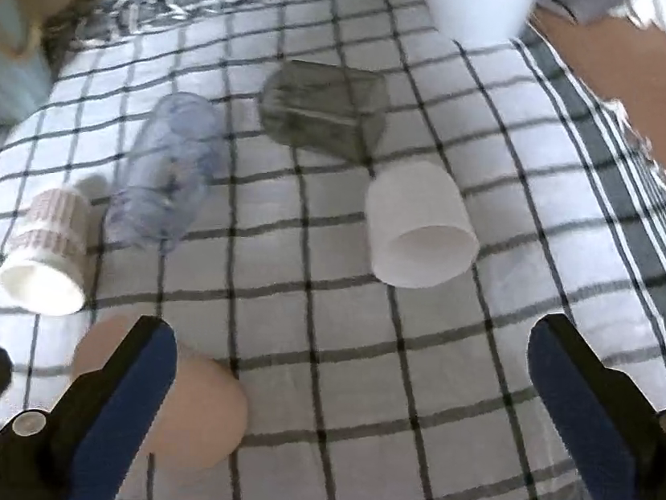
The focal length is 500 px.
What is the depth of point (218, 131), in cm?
40.1
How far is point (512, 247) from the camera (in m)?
0.343
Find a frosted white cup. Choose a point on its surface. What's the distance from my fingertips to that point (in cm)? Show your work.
Where the fingertips would meet: pixel (355, 322), depth: about 12.9 cm
Frosted white cup: pixel (422, 236), depth: about 29.4 cm
Forward = object depth - fingertip depth = 29.4 - 12.9 = 16.5 cm
Right of the fingertips: about 4.2 cm
Down from the fingertips: about -0.6 cm
Distance = sqrt(forward^2 + right^2 + down^2) = sqrt(16.5^2 + 4.2^2 + (-0.6)^2) = 17.0 cm
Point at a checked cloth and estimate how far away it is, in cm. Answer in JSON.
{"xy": [399, 432], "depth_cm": 27.4}
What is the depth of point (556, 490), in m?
0.236
